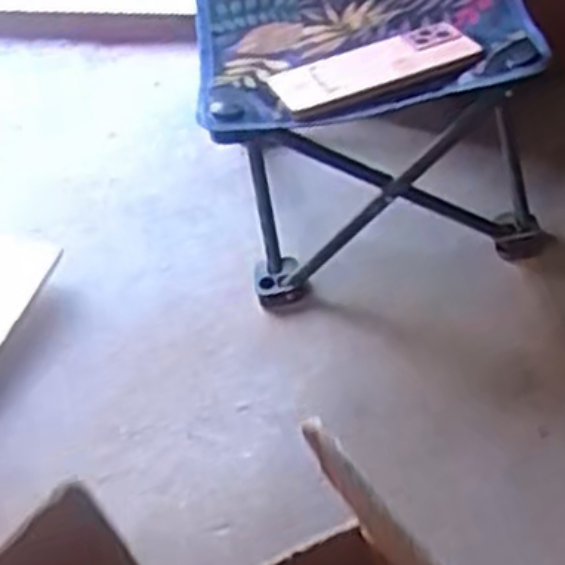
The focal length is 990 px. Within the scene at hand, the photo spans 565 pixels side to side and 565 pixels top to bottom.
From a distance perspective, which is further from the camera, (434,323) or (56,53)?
(56,53)

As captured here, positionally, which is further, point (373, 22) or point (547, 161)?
point (547, 161)

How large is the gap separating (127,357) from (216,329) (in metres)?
0.081

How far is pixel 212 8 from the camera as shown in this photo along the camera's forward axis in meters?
0.865

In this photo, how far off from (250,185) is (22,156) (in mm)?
258

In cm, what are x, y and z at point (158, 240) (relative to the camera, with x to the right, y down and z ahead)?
(-11.9, -4.1, 98.1)

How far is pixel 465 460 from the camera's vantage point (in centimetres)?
77.2

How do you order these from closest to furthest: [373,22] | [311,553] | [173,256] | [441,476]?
1. [311,553]
2. [441,476]
3. [373,22]
4. [173,256]

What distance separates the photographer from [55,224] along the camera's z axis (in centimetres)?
102.4

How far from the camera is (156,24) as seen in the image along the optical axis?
1.138 m

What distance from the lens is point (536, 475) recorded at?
74.9 centimetres

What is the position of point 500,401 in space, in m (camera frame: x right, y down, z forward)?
(0.178, 0.098, 0.807)

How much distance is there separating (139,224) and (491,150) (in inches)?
13.88

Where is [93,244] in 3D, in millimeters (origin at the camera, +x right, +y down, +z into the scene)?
(-184, -38, 997)

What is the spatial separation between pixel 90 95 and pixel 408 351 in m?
0.500

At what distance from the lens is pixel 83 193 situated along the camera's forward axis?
104.1 cm

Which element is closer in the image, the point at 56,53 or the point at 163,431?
the point at 163,431

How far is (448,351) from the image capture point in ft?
2.791

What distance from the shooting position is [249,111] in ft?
2.440

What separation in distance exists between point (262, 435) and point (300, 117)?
263mm

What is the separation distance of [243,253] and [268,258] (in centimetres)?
4.0

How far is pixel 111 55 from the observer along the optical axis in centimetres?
115.5

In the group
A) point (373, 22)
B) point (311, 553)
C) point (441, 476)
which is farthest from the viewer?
point (373, 22)
